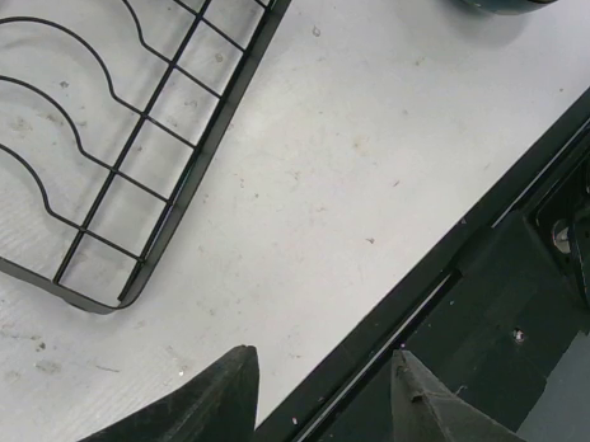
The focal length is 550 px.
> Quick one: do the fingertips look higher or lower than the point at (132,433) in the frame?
Higher.
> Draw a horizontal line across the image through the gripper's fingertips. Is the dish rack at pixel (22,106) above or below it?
Above.
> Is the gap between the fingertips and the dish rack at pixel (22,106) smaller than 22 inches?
Yes.
